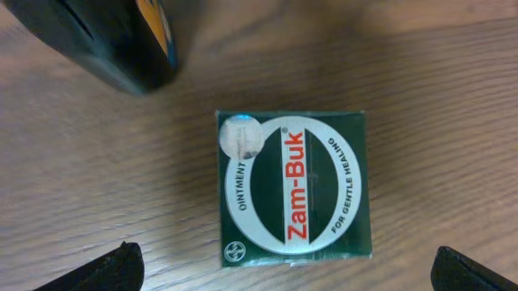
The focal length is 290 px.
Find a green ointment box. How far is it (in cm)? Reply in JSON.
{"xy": [294, 168], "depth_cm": 11.6}
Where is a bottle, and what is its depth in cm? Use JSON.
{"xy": [109, 32], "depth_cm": 8.2}
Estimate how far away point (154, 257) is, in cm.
13.3
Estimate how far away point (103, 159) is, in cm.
13.1
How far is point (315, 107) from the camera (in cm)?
14.7
